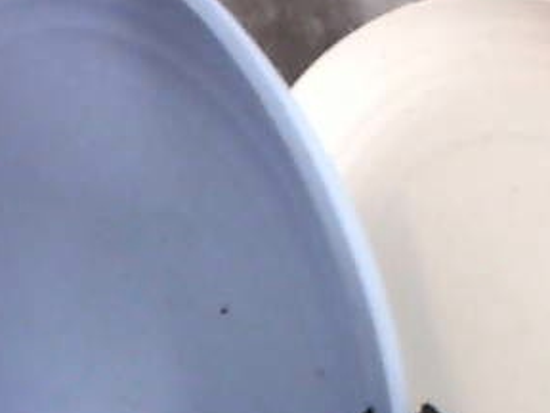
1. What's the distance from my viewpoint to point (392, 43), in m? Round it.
Looks like 0.27m.
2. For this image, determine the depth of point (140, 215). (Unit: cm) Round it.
Roughly 16cm from the viewpoint.
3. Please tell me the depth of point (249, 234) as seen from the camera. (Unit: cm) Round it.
15cm or so.
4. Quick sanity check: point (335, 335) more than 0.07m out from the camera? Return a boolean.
True
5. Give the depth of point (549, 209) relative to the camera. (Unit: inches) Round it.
Depth: 10in.
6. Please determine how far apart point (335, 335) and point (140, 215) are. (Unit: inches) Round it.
The distance is about 2in.
